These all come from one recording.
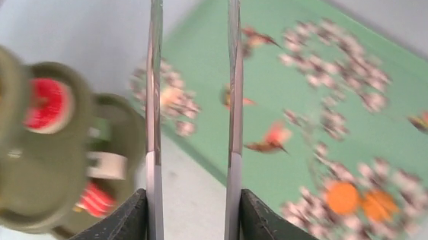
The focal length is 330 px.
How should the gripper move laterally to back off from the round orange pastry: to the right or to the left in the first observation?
left
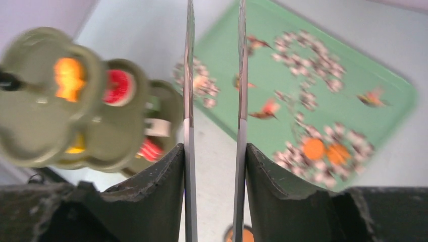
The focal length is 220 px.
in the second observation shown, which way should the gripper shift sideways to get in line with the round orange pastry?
right
